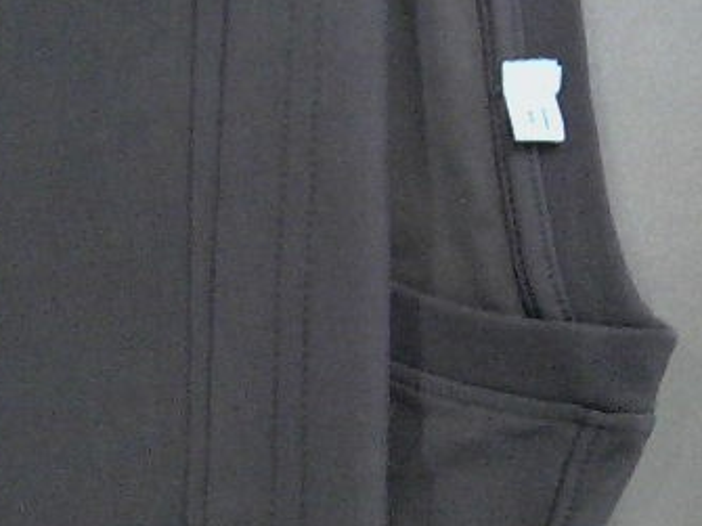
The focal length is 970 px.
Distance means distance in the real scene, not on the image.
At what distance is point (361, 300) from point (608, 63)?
0.077 m

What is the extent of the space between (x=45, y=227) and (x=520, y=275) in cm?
10.0

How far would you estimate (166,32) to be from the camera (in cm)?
20.9

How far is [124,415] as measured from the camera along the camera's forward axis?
7.69 inches

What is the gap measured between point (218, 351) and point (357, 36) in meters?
0.071

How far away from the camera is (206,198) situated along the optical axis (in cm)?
20.3

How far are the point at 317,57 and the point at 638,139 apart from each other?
72 millimetres

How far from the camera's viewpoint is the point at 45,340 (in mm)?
197

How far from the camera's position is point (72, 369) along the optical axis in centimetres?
19.6

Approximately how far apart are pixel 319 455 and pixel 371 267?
0.040 meters

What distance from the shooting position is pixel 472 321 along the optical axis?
204 mm

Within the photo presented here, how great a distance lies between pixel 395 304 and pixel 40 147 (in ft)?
0.264

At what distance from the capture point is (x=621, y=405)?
205 mm

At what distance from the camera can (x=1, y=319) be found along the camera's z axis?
0.197 m

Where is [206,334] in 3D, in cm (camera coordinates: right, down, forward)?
(-3.0, 1.5, 19.8)

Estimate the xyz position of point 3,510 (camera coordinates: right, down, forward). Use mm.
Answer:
(-69, 49, 189)

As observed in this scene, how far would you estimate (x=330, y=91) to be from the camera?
0.204m

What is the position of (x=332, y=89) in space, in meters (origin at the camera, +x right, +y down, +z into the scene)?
(-0.004, -0.036, 0.204)
